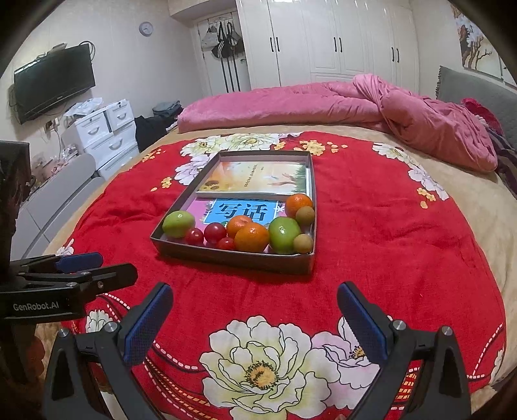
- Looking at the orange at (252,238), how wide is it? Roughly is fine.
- roughly 0.04 meters
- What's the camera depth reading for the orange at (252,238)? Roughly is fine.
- roughly 0.22 meters
